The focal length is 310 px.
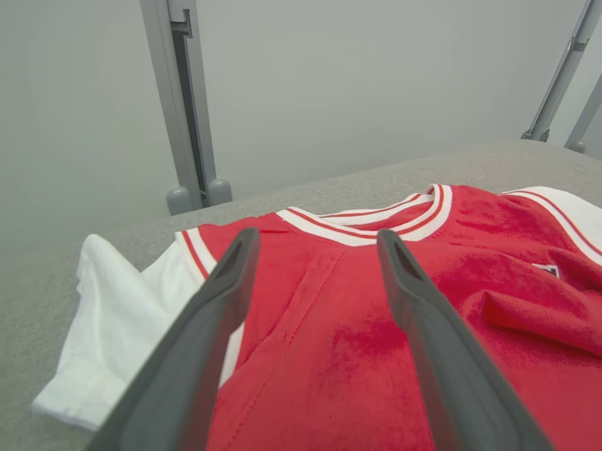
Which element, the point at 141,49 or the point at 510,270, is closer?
the point at 510,270

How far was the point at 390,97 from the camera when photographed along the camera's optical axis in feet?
2.08

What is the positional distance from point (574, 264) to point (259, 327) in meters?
0.21

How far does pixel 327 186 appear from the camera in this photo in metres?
0.34

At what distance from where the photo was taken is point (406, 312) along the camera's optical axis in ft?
0.25

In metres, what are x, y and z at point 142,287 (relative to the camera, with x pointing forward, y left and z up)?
(0.180, 0.088, -0.035)

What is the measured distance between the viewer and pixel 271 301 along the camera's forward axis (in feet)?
0.61

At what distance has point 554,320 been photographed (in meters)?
0.14

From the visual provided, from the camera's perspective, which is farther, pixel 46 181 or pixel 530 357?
pixel 46 181

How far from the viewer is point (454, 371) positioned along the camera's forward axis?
0.193 ft

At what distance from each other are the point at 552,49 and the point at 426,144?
46.3 cm

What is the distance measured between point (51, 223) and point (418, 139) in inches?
29.38

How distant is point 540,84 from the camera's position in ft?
2.70

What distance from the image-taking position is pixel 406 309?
0.253ft

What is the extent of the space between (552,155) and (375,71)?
13.56 inches

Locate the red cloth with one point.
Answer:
(327, 350)

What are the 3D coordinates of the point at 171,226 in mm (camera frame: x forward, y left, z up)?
(277, 112, -1)

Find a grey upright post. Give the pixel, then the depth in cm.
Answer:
[185, 106], 49.6 cm

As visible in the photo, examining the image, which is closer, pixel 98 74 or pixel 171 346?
pixel 171 346
